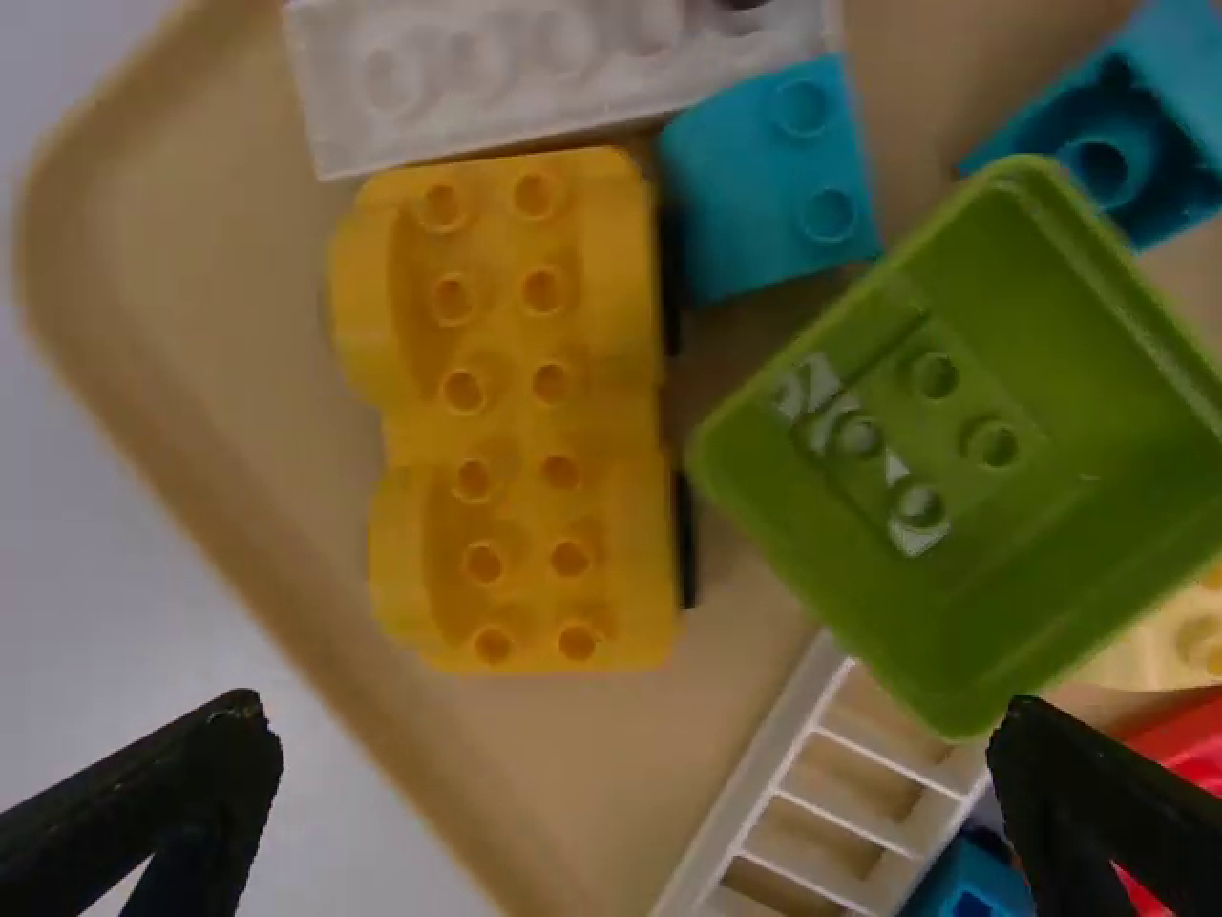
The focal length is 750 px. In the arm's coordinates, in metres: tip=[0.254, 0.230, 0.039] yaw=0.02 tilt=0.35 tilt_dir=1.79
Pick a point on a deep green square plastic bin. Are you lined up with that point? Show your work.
Deep green square plastic bin: pixel (1070, 518)
Where the gripper would land: (648, 623)
Error right in the picture ≈ 0.071 m
Error up in the picture ≈ 0.022 m
Picture right, in the arm's axes = (cos(yaw), sin(yaw)) = (cos(0.02), sin(0.02)) = (1.000, 0.020)
Picture up, in the arm's axes = (-sin(yaw), cos(yaw)) = (-0.020, 1.000)
Move = error right × picture right + error up × picture up = 0.071 × (1.000, 0.020) + 0.022 × (-0.020, 1.000) = (0.071, 0.023) m
Target = tip + move = (0.254, 0.230) + (0.071, 0.023) = (0.325, 0.253) m
Length of the move = √(0.071² + 0.023²) = 0.075 m
Lined up (within 0.02 m)? 0.075 ≥ 0.02, so no
